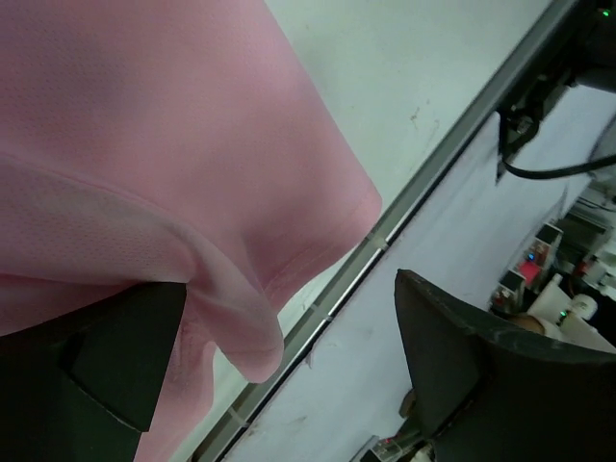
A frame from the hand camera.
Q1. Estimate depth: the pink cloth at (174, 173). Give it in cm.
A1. That's 12.6 centimetres.

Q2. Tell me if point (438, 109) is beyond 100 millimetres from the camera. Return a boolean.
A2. true

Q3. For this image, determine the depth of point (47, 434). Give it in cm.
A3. Maybe 7.4 centimetres.

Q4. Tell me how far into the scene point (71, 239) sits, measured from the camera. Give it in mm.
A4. The depth is 100 millimetres.

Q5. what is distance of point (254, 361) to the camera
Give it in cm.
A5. Looks like 16.6 centimetres.

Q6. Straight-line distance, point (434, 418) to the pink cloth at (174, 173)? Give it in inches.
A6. I'd say 4.3 inches.

